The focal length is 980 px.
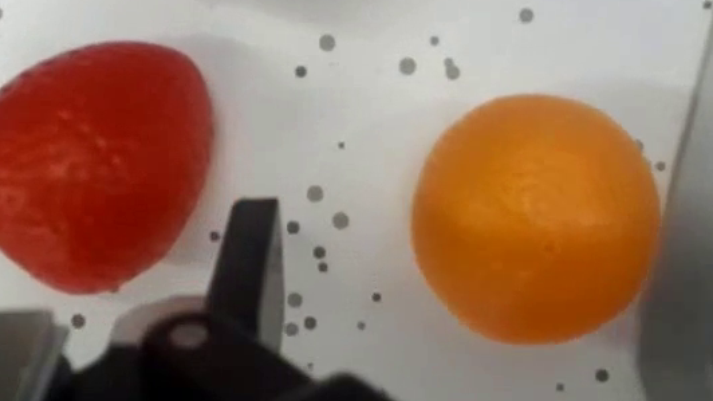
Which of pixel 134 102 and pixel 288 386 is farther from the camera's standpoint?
pixel 134 102

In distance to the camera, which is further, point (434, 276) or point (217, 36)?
point (217, 36)

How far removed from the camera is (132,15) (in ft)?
0.634

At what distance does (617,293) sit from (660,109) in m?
0.045

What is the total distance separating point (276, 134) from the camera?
19.3cm

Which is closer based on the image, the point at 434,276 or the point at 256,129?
the point at 434,276

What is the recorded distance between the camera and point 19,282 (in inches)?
8.04

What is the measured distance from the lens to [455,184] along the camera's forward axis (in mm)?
158

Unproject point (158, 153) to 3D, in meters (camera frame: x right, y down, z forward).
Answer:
(-0.035, -0.008, 0.175)

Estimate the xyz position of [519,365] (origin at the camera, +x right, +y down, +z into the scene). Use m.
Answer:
(0.032, 0.032, 0.194)

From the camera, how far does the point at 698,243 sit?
0.184 m

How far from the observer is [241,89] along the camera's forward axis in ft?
0.633

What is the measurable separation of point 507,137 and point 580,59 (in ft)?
0.115

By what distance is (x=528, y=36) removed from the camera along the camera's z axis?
0.185 meters

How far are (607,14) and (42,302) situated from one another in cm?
12.6

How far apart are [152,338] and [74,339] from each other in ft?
0.322

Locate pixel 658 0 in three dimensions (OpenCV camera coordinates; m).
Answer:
(0.057, -0.038, 0.181)

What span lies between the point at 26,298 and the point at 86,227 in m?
0.043

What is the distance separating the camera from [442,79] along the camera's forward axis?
188mm

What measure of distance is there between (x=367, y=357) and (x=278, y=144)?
4.6 cm

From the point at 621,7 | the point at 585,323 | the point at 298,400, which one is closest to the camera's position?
the point at 298,400

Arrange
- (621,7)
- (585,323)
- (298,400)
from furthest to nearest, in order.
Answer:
(621,7), (585,323), (298,400)

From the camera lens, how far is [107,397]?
0.373ft
